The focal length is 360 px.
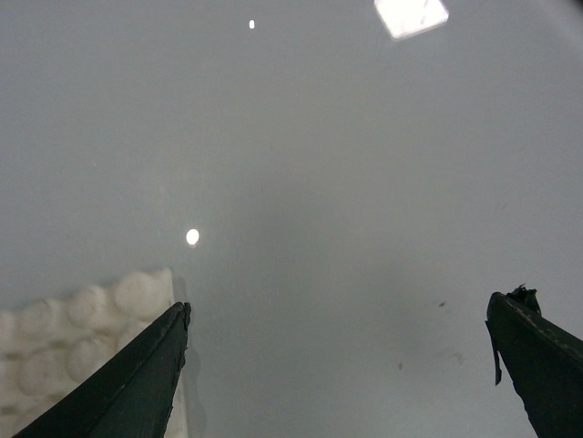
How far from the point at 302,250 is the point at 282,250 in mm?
15

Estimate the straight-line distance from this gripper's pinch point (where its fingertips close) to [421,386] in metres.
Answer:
0.167

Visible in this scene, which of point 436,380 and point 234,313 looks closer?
point 436,380

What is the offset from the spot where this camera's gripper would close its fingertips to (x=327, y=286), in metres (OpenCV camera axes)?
(0.017, 0.023, 0.161)

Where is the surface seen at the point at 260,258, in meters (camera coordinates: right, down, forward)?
(-0.024, 0.027, 0.274)

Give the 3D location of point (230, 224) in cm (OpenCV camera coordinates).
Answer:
(-4.8, 0.1, 28.4)

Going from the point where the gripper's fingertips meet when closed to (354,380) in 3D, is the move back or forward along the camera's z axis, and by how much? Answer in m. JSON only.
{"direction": "forward", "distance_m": 0.135}

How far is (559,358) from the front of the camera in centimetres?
7.4

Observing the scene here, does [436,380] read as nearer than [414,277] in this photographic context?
Yes

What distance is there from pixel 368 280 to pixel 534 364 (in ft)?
0.583

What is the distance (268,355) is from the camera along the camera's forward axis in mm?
249

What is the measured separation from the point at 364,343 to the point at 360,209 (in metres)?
0.100

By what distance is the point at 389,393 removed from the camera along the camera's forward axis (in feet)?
0.751

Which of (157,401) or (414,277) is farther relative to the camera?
(414,277)

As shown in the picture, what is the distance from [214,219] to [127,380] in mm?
218

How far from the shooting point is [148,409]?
7.8cm

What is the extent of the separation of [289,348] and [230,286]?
0.198 feet

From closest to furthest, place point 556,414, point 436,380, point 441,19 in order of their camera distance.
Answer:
point 556,414 → point 436,380 → point 441,19

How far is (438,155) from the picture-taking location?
29.2 centimetres

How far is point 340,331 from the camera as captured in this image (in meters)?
0.248

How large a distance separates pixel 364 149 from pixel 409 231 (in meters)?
0.082

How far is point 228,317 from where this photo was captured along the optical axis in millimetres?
259

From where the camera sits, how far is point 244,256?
0.274 m

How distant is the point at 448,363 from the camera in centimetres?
22.9

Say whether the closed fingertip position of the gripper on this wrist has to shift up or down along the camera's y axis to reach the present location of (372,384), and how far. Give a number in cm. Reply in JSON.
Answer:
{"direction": "down", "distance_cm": 8.1}

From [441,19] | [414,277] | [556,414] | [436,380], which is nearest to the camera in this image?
[556,414]

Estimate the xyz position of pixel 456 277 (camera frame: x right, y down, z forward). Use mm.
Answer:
(114, 38, 250)
